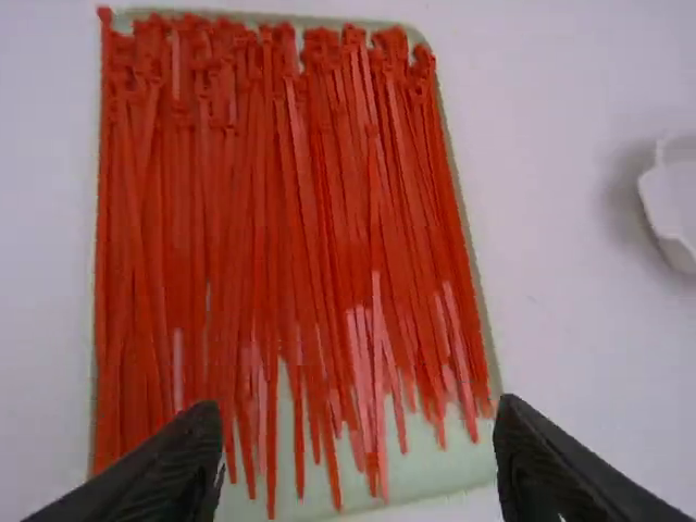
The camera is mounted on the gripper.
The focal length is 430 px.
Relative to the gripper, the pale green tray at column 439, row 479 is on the right.
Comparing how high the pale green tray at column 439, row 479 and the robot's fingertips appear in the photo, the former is lower.
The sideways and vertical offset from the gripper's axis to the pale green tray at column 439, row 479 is 2 inches to the right and 7 inches down.
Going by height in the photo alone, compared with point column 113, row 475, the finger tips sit higher.
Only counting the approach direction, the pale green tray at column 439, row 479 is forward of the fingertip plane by 5 inches.
